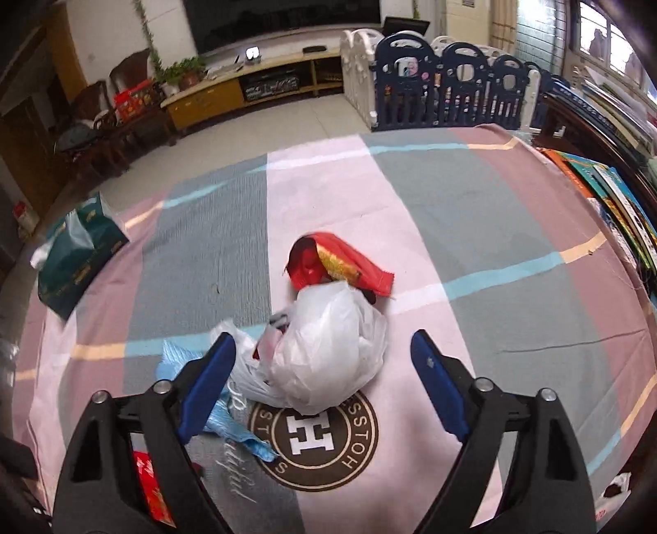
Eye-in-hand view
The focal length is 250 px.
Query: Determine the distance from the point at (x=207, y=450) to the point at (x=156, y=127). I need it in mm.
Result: approximately 2825 mm
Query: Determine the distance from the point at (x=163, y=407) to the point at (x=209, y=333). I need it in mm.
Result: approximately 131 mm
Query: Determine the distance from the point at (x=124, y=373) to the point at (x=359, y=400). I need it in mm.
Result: approximately 208 mm
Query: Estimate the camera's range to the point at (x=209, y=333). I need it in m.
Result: approximately 0.180 m
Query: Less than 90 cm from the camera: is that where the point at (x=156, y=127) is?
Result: no
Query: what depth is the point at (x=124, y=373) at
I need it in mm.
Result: approximately 162 mm
